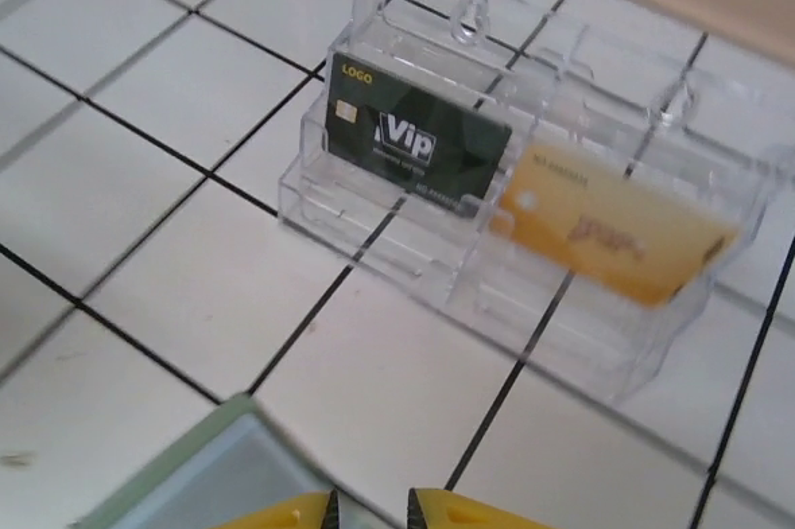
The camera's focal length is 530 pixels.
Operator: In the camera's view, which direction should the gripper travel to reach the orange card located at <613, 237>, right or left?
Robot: Right.
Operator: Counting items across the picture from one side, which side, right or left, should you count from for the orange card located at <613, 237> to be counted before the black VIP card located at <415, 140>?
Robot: Right.
